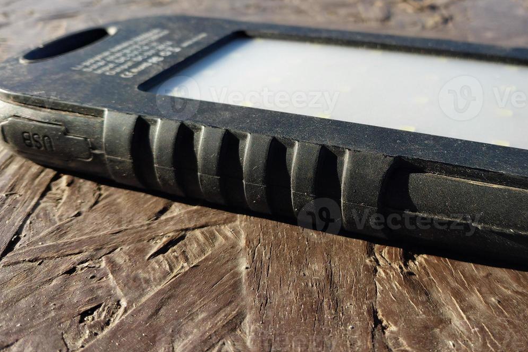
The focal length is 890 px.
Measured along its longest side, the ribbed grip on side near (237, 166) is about 2 inches.
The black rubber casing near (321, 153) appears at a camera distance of 6 inches.
